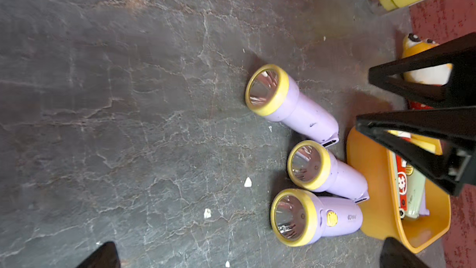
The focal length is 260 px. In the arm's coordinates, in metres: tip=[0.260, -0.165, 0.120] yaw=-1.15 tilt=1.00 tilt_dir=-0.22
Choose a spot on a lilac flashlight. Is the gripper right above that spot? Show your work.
Lilac flashlight: at (274, 98)
Going straight down, the gripper lands at: (135, 221)
Gap right in the picture ≈ 0.092 m
Gap up in the picture ≈ 0.088 m
Picture right, in the arm's axes = (cos(yaw), sin(yaw)) = (cos(-1.15), sin(-1.15)) = (0.408, -0.913)
Picture up, in the arm's axes = (-sin(yaw), cos(yaw)) = (0.913, 0.408)
Move = gap right × picture right + gap up × picture up = 0.092 × (0.408, -0.913) + 0.088 × (0.913, 0.408) = (0.118, -0.048) m
Target = tip + move = (0.260, -0.165) + (0.118, -0.048) = (0.378, -0.213) m
Length of the move = √(0.118² + (-0.048)²) = 0.127 m
Lined up (within 0.02 m)? 0.127 ≥ 0.02, so no
